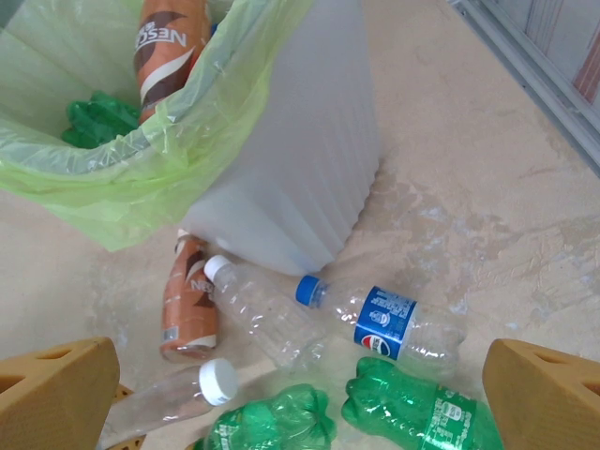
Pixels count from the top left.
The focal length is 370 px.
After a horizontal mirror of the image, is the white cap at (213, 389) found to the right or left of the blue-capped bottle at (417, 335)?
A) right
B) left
A
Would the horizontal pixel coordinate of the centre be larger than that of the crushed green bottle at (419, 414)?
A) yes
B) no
B
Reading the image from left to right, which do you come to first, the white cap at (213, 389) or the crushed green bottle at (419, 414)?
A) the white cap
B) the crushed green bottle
A
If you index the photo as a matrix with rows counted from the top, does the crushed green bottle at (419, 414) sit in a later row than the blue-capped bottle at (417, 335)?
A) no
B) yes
B
